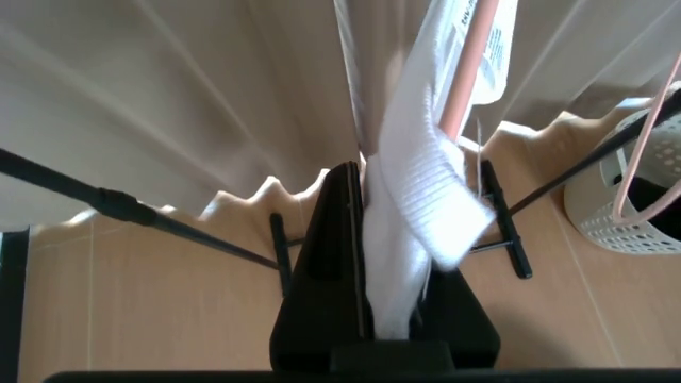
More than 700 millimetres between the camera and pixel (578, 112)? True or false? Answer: true
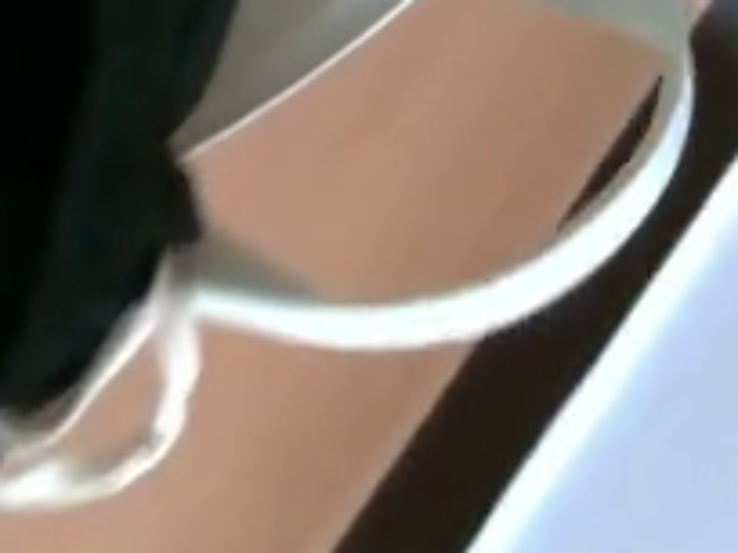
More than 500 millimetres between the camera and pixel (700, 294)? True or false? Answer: true
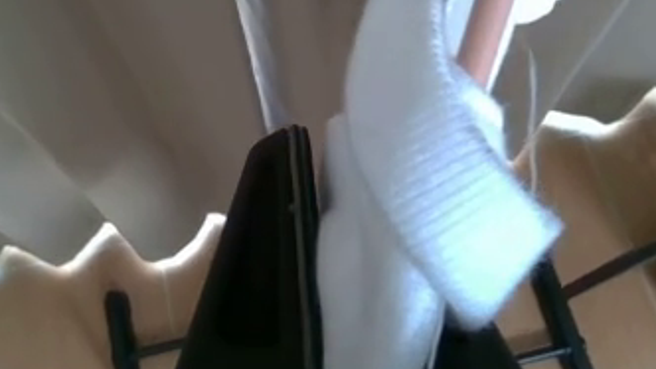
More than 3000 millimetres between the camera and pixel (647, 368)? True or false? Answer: false
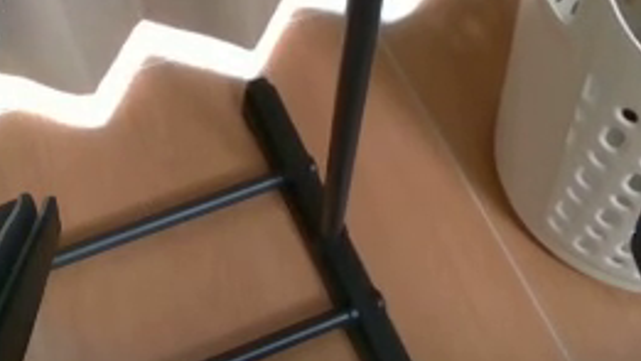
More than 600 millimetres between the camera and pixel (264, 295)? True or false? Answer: true
